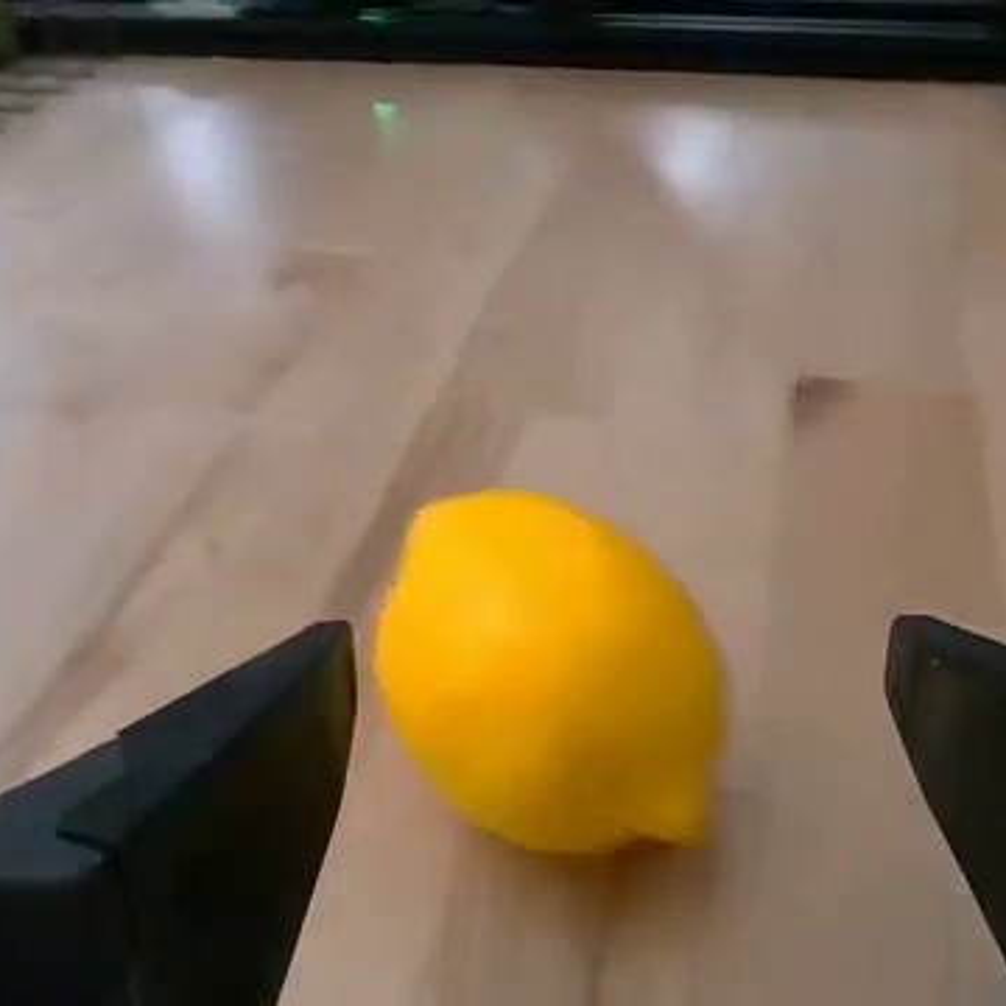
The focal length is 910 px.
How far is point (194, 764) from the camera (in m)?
0.07
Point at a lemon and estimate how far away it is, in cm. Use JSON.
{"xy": [546, 652], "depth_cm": 12.9}
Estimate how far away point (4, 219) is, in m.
0.36
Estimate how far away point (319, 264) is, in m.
0.32
